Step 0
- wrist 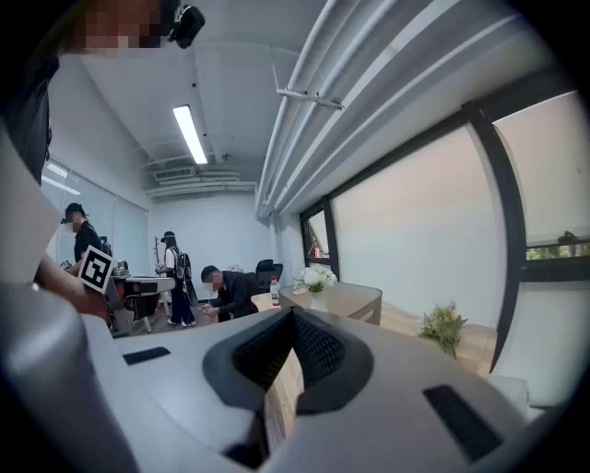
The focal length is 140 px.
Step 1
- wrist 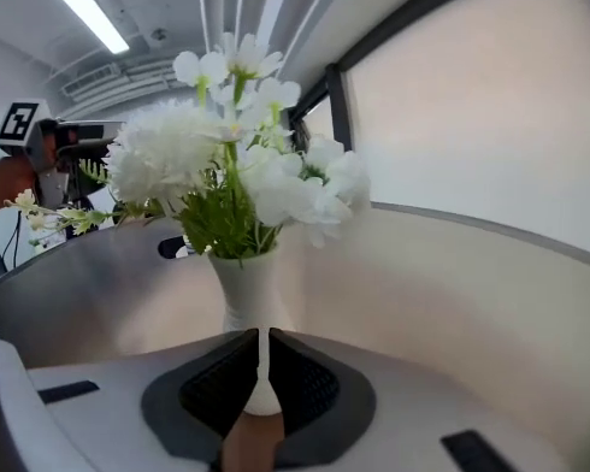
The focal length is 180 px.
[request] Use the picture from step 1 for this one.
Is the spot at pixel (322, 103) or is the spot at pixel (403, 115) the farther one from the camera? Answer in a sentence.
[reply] Measured from the camera, the farther of the spot at pixel (322, 103) and the spot at pixel (403, 115) is the spot at pixel (322, 103).
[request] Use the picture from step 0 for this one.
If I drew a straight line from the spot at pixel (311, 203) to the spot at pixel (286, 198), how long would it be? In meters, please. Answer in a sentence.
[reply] The spot at pixel (286, 198) lies at a distance from the spot at pixel (311, 203) of about 0.50 meters.
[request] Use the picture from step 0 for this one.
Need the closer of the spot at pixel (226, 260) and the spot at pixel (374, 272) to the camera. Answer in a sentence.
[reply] In the depth comparison of the spot at pixel (226, 260) and the spot at pixel (374, 272), the closer one is the spot at pixel (374, 272).
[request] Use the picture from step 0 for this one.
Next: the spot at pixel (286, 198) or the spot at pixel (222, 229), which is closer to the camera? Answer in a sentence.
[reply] Of the spot at pixel (286, 198) and the spot at pixel (222, 229), the shallower in depth is the spot at pixel (286, 198).
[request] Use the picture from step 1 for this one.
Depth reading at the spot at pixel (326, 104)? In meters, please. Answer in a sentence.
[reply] The distance between the camera and the spot at pixel (326, 104) comes out to 1.28 meters.
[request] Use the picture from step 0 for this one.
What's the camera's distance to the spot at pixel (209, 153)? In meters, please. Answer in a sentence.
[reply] From where the picture was taken, the spot at pixel (209, 153) is about 2.19 meters away.
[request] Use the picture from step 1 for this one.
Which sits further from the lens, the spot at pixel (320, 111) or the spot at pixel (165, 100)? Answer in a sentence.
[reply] Comparing the spot at pixel (165, 100) with the spot at pixel (320, 111), the object at greater depth is the spot at pixel (165, 100).
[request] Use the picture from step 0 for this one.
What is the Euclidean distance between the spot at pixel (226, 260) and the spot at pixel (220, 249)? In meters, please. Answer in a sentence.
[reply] Between the spot at pixel (226, 260) and the spot at pixel (220, 249), the distance is 0.27 meters.
